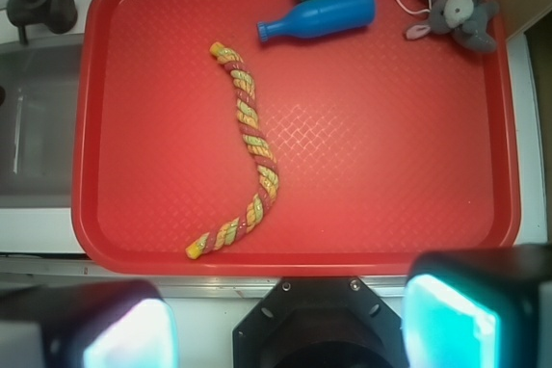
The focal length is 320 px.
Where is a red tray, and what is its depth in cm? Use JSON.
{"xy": [95, 96], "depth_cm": 29.0}
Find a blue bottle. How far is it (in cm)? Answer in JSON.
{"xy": [323, 13], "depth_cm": 28.2}
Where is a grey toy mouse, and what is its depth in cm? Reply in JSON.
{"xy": [457, 17], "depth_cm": 27.7}
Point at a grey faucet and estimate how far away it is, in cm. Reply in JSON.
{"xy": [34, 0], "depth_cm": 26.7}
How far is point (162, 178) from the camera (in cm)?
29.1
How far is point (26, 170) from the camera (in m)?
0.294
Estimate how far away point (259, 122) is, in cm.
29.8
